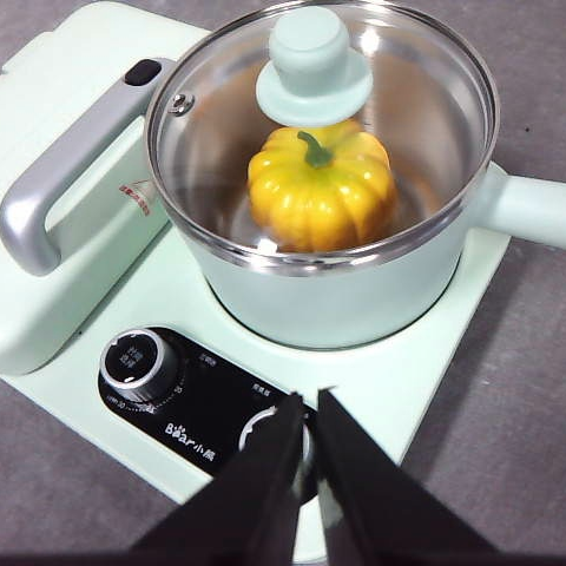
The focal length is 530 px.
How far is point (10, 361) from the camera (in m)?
0.275
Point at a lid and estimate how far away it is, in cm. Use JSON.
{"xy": [386, 89], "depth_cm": 26.6}
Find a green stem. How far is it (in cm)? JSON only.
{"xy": [317, 156], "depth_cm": 27.2}
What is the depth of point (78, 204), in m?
0.292
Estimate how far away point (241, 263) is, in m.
0.213
